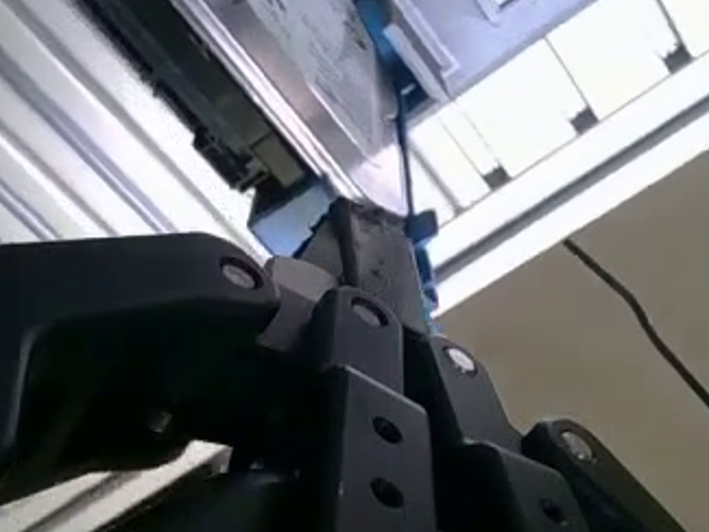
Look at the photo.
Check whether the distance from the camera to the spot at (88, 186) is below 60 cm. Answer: yes
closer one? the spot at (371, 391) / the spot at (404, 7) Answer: spot at (371, 391)
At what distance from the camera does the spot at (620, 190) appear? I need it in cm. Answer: 35.1
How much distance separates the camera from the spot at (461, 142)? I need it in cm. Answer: 34.8
